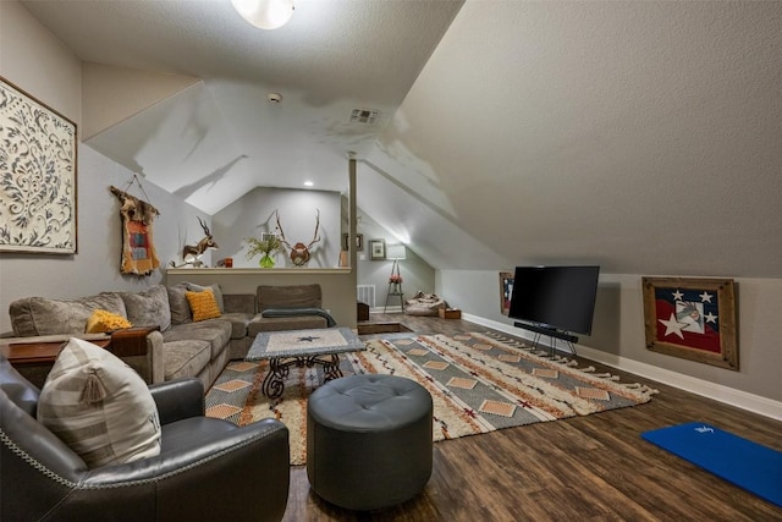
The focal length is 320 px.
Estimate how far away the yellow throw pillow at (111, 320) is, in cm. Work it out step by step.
Opposite edges: (86, 325), (132, 325)
Actual size ≈ 27.9 cm
Size in the image = 132 - 86 = 46 px
Depth = focal length × actual size / size in the image = 320 × 27.9 / 46 = 194.1 cm
